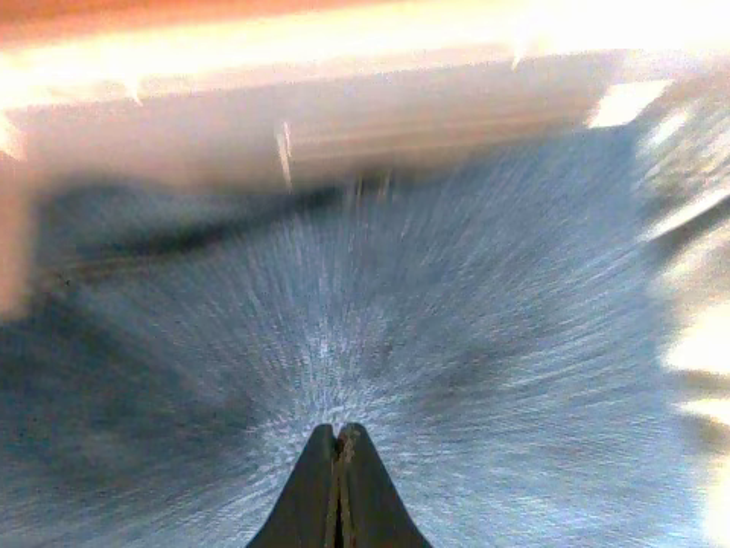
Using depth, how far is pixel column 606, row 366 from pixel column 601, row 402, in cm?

1.6 centimetres

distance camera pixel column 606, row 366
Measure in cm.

21.4 centimetres

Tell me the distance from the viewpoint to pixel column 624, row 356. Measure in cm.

21.4 centimetres

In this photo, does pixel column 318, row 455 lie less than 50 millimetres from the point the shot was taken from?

No

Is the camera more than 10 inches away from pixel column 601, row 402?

No

